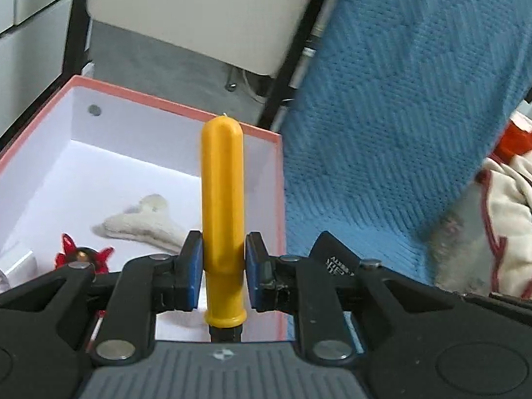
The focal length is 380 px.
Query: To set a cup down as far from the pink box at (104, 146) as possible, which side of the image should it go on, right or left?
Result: right
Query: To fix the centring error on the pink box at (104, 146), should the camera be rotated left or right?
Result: left
